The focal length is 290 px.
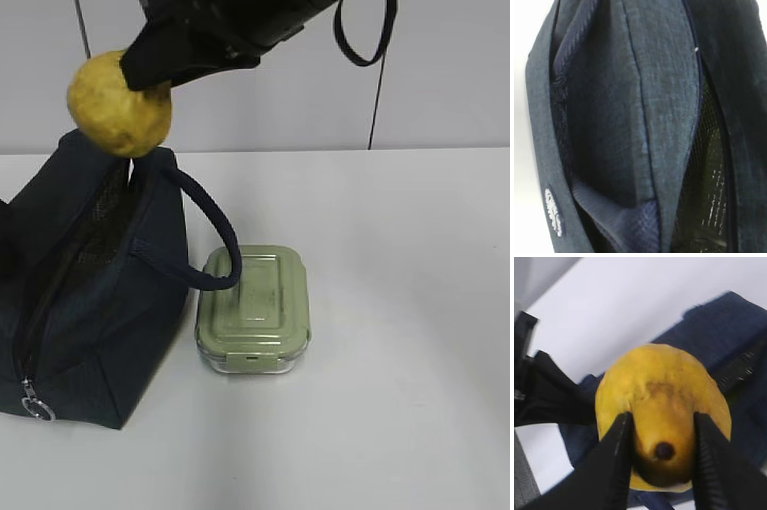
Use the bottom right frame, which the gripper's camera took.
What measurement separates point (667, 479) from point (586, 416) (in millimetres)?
194

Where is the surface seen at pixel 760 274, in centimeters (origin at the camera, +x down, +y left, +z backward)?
(-18.3, -20.1, -47.3)

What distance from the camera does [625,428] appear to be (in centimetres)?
10.2

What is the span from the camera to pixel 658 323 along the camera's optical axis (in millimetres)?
533

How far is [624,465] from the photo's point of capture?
0.082 m

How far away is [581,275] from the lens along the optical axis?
0.706m

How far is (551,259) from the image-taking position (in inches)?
28.58

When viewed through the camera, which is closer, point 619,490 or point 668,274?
point 619,490

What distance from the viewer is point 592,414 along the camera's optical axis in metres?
0.288

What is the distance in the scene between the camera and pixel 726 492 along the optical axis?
6.7 cm

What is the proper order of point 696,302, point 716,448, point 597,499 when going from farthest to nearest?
point 696,302
point 716,448
point 597,499

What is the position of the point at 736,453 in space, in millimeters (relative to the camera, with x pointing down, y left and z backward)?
(21, -28, -85)

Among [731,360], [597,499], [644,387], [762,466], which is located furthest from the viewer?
[762,466]

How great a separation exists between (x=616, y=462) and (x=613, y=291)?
1.930 ft

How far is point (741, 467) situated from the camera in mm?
78

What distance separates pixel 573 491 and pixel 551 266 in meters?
0.762

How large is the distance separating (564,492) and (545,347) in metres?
0.621

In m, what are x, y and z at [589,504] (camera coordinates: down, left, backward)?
(0.025, 0.011, -0.064)

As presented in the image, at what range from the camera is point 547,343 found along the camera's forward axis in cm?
65.7

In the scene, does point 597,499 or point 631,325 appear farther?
point 631,325

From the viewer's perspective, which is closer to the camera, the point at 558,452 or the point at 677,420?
the point at 677,420

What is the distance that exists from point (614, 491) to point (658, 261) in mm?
603
